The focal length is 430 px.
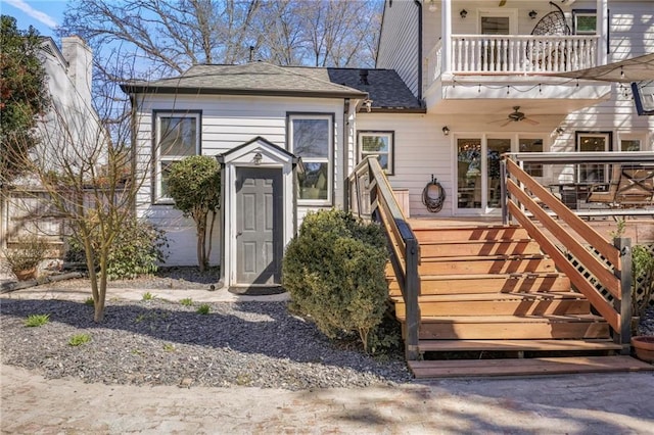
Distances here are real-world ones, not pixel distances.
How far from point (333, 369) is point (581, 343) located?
2.46 metres

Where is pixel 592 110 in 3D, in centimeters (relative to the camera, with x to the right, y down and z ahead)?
(651, -262, 1050)

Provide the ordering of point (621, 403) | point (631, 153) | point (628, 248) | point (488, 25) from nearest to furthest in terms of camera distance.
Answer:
point (621, 403) < point (628, 248) < point (631, 153) < point (488, 25)

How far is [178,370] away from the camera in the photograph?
3.70 m

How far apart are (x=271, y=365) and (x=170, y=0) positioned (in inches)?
732

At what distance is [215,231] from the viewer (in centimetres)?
865

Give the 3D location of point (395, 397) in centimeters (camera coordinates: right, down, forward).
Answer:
(53, 139, 329)

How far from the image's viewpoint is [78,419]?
2.91m

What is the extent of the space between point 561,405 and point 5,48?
550 inches

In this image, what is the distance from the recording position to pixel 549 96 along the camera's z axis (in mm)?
8945

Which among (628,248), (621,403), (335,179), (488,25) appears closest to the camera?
(621,403)

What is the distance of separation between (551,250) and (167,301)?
16.7ft

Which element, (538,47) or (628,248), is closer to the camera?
(628,248)

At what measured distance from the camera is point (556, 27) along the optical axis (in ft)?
33.7

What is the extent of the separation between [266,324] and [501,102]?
713cm

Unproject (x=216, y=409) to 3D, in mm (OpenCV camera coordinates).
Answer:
(-793, 1379, 3061)

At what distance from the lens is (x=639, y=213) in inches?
229

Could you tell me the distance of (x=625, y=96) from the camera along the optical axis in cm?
1050

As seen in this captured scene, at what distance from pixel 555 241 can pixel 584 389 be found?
8.91 feet

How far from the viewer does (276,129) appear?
8.77 metres

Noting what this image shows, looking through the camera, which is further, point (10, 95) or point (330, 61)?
point (330, 61)

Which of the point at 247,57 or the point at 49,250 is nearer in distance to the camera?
the point at 49,250

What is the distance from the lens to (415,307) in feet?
12.9
